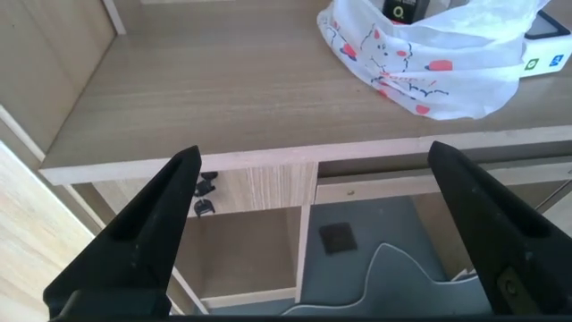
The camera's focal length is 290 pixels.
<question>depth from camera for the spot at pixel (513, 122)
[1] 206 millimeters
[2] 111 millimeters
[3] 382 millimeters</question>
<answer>3</answer>
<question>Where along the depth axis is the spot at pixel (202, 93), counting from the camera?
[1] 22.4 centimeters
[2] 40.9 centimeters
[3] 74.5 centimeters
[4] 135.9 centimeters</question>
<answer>2</answer>
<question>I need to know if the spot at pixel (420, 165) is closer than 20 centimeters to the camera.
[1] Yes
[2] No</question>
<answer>2</answer>
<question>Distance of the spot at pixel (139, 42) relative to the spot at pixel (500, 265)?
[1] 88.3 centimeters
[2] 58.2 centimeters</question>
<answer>2</answer>
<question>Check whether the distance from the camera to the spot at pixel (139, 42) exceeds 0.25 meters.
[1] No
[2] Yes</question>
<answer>2</answer>
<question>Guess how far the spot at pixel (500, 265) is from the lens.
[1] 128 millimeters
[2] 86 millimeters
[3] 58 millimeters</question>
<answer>2</answer>
